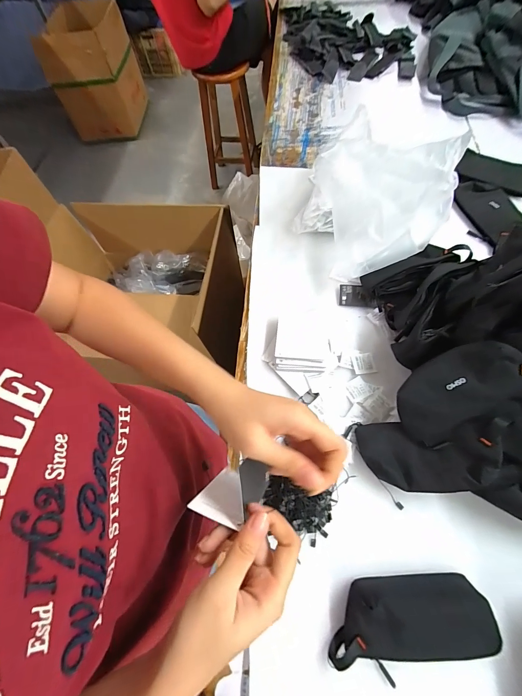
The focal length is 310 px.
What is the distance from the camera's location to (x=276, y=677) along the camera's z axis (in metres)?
0.388

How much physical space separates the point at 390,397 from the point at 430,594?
0.273 meters

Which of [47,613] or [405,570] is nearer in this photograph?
[47,613]

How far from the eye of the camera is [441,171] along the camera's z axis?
52.4 cm

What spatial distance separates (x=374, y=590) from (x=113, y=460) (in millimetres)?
381

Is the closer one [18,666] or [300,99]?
[18,666]

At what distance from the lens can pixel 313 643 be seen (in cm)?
40.0

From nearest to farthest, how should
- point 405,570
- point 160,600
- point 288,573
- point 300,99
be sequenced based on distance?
point 288,573 → point 160,600 → point 405,570 → point 300,99

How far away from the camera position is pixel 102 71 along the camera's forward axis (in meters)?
2.032

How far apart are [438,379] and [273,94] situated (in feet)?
3.841

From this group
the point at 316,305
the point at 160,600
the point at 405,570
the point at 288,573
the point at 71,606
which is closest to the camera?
the point at 71,606

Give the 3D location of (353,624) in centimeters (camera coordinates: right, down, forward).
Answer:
(11.6, 34.4, 38.1)

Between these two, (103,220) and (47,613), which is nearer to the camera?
(47,613)

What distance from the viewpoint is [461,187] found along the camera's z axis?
2.523ft

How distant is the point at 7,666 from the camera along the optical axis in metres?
0.149

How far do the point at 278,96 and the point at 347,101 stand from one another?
0.248m

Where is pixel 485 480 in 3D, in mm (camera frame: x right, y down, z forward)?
(298, 176, 405)

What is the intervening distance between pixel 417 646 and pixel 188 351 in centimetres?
46.0

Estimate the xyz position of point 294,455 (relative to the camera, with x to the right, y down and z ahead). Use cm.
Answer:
(2.6, 8.4, 23.9)

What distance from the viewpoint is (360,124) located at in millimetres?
721

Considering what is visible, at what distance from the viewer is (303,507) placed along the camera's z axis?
1.529ft

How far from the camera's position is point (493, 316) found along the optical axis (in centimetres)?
42.8

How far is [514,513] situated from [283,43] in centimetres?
173.2
